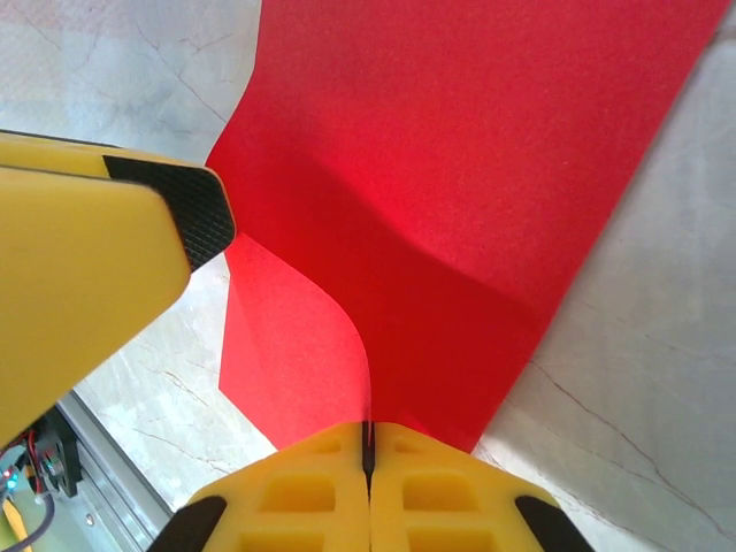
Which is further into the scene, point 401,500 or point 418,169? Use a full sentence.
Given point 401,500 and point 418,169, the farther one from the lens is point 418,169.
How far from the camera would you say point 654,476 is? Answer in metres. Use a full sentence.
The camera is separated from point 654,476 by 0.08 m.
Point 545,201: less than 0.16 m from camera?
Yes
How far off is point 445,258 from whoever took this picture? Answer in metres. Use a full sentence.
Point 445,258 sits 0.09 m from the camera.
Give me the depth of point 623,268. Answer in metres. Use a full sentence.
The depth of point 623,268 is 0.07 m.
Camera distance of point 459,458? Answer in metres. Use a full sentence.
The depth at point 459,458 is 0.07 m.
